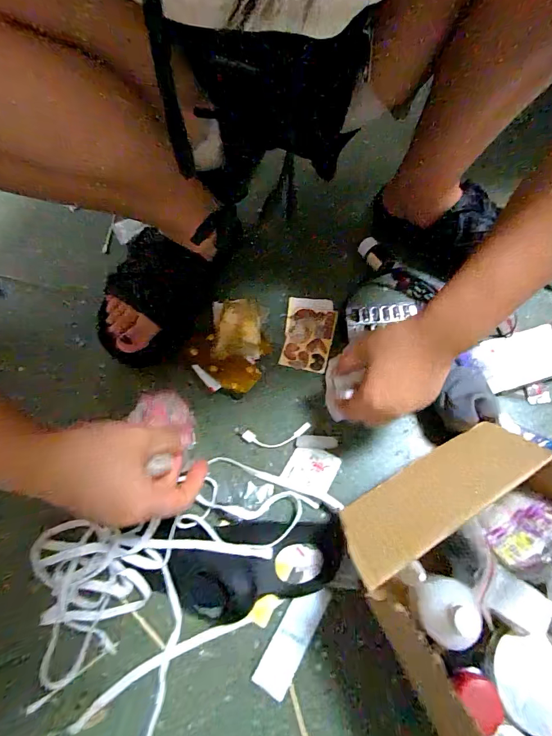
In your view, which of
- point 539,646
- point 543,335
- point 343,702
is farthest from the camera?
point 543,335

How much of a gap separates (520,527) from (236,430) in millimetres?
298

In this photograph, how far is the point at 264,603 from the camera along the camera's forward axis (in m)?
0.38

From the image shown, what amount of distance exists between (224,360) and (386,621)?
0.31 m

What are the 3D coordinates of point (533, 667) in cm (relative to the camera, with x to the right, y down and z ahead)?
(20.9, 23.9, 30.3)

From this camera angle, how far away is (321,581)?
381mm

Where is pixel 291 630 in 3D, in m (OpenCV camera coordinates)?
(0.018, 0.236, 0.369)

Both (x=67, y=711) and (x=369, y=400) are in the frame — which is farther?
(x=67, y=711)

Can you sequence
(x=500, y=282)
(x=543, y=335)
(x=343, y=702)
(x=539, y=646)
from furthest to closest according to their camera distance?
1. (x=543, y=335)
2. (x=343, y=702)
3. (x=539, y=646)
4. (x=500, y=282)

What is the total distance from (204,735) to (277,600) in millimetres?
111

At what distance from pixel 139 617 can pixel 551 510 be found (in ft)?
1.29

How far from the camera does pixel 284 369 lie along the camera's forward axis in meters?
0.46

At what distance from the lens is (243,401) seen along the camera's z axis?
449 millimetres

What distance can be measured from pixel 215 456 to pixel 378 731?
274mm

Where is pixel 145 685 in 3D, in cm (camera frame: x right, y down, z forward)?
(-11.1, 27.6, 37.9)

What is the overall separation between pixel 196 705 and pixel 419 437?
313 mm

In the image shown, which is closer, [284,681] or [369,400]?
[369,400]

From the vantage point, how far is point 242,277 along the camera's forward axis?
1.605 ft

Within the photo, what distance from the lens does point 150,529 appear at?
1.274 ft

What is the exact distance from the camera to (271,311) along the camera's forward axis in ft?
1.59

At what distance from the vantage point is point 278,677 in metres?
0.36

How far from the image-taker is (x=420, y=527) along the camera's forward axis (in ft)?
1.05

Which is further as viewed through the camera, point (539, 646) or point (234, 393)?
point (234, 393)
